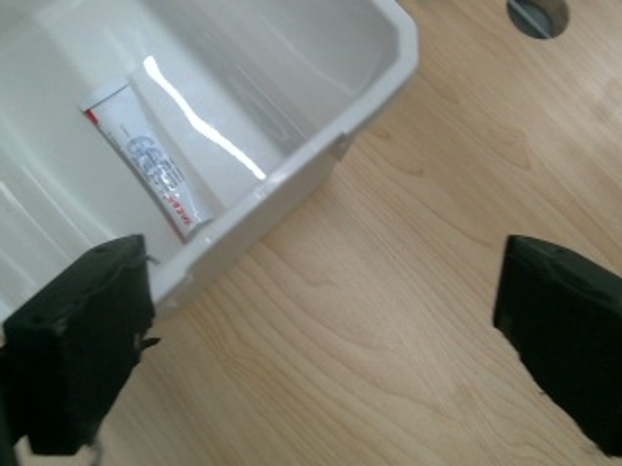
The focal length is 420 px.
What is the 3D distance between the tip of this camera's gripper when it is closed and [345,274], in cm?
15.5

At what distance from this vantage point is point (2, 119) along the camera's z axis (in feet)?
0.844

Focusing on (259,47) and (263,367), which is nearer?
(263,367)

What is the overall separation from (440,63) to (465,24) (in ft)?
0.130

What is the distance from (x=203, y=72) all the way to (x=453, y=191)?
0.610ft

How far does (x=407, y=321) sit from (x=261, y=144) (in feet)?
0.477

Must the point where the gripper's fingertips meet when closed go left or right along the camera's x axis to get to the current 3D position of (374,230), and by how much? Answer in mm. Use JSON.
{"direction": "right", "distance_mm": 37}

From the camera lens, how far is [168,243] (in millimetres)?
255

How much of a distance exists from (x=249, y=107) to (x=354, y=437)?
216 mm

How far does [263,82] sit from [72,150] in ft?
0.430

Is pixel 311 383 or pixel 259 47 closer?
pixel 311 383

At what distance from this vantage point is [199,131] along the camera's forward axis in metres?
0.273

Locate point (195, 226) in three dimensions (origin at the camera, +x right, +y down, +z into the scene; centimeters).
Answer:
(-7.1, -0.4, 25.5)

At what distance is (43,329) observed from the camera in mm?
58

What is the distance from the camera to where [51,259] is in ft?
0.798

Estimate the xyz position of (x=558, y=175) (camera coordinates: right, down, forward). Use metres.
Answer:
(0.170, -0.039, 0.297)

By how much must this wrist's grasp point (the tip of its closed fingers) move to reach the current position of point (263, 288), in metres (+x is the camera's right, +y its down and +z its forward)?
(-0.032, 0.028, 0.146)

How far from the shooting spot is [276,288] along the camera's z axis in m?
0.259

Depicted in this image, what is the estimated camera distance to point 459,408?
0.257 m

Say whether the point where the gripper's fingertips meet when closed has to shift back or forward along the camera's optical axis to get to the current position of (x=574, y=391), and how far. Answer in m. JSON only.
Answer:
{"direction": "back", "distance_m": 0.039}

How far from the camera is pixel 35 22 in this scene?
274 mm

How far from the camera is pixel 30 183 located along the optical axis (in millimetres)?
251

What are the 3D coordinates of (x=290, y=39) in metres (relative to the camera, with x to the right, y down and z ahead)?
(-0.014, -0.135, 0.294)

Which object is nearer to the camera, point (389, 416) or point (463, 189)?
point (389, 416)

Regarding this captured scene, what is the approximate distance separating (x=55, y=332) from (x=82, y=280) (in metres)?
0.014
